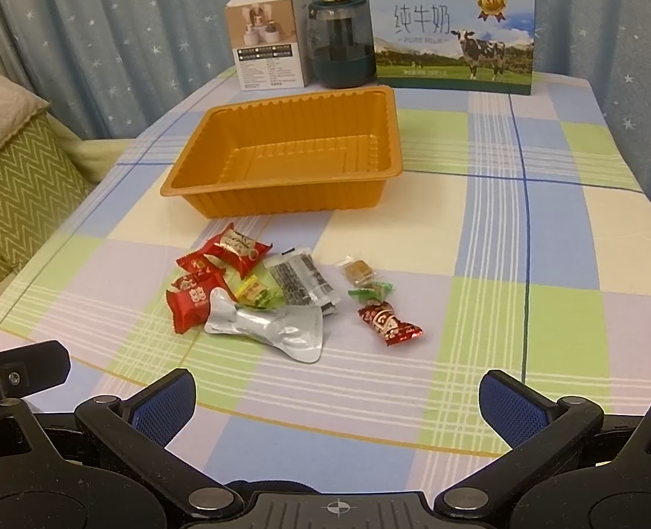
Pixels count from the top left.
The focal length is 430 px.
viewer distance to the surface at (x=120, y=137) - 130.8 cm
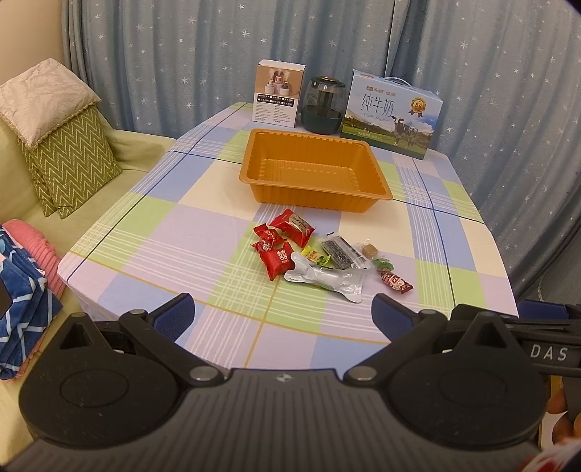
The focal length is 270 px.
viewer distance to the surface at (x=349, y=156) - 60.8 cm
